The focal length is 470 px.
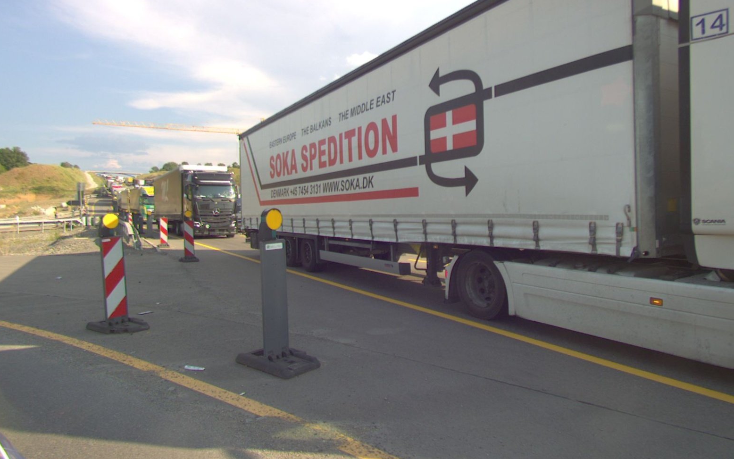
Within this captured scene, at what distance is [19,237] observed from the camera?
39479 millimetres

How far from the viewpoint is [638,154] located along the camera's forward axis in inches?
177

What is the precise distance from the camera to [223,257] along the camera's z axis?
16.1 meters

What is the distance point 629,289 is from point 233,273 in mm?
9485

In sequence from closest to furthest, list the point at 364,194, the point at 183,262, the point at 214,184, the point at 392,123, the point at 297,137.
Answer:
the point at 392,123, the point at 364,194, the point at 297,137, the point at 183,262, the point at 214,184

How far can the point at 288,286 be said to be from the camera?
962 cm

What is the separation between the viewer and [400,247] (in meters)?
8.51

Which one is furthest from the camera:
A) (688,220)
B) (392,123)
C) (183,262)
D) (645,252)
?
(183,262)

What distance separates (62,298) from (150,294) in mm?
1655

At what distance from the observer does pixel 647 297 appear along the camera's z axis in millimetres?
4223

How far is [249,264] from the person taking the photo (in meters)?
13.6

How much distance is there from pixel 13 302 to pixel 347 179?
255 inches

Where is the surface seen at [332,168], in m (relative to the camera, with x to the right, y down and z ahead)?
(-0.72, -1.23, 9.62)

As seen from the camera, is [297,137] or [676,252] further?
[297,137]

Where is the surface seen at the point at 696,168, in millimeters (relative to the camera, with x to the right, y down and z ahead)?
(2748, -497, 3891)

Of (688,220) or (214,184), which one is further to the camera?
(214,184)

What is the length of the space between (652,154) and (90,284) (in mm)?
11029

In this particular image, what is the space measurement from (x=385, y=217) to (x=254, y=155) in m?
7.56

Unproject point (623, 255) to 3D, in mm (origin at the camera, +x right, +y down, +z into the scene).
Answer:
(2440, 238, 4458)

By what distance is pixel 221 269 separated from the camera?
12.7 metres

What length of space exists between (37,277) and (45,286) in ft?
7.03

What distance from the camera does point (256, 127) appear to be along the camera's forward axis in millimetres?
13706

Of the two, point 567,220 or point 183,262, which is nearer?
point 567,220
